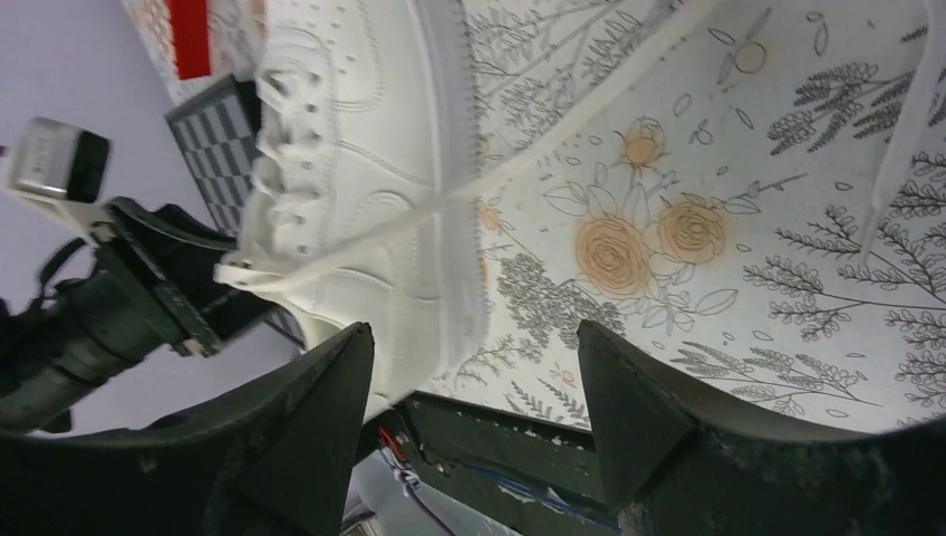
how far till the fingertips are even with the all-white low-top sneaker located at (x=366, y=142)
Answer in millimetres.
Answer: ~112 mm
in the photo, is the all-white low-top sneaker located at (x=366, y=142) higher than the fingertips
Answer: yes
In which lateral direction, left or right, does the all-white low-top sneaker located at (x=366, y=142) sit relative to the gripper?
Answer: left
